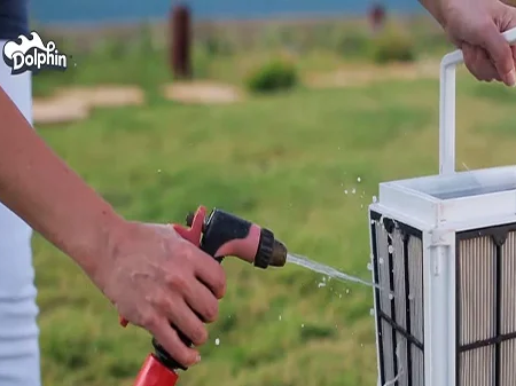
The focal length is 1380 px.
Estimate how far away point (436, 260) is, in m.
1.187
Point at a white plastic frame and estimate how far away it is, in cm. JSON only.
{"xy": [438, 262], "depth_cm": 118.6}
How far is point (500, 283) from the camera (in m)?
1.225
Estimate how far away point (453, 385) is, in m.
1.222
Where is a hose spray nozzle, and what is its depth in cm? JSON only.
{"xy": [231, 239], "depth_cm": 116.0}
